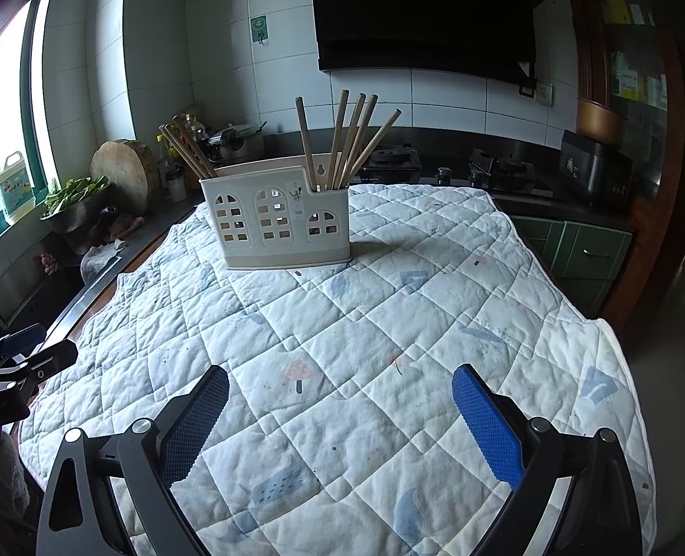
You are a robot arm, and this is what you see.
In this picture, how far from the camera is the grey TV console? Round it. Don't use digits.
Can't see any grey TV console
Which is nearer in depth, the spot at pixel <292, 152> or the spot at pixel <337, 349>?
The spot at pixel <337, 349>
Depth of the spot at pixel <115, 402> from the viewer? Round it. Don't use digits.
Twenty-one centimetres
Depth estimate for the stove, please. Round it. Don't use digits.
Eighty centimetres
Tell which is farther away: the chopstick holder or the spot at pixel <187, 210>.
The spot at pixel <187, 210>
